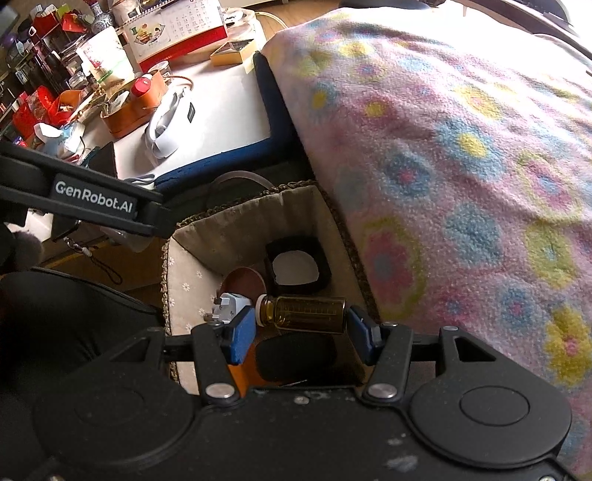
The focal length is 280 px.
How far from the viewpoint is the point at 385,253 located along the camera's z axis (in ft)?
0.676

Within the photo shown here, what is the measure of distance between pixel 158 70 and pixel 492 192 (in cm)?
67.6

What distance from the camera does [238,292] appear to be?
0.312m

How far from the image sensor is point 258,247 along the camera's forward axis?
1.065 ft

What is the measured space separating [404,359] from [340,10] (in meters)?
0.614

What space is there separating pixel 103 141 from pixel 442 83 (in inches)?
26.19

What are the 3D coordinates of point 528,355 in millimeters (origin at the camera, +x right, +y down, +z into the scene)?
(146, 73, 124)

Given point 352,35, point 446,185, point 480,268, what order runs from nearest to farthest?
point 480,268 < point 446,185 < point 352,35

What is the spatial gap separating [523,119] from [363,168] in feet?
0.632

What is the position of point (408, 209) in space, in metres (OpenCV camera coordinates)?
(0.079, -0.026, 0.200)

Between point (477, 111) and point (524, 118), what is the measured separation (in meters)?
0.062

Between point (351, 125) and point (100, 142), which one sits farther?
point (100, 142)

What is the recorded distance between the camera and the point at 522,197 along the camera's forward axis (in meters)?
0.167

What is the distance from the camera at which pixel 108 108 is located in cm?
46.2

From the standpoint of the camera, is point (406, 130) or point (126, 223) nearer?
point (126, 223)

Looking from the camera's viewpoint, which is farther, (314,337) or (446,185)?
(314,337)

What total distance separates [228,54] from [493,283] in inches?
26.03

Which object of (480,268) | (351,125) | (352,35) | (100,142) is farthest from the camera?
(100,142)

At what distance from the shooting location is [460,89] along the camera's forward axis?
23.1cm

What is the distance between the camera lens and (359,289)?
226 mm

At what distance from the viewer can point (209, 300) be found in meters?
0.309

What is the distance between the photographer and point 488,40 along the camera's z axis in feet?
1.060

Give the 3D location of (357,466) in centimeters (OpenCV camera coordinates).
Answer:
(0.9, 3.9, 3.5)
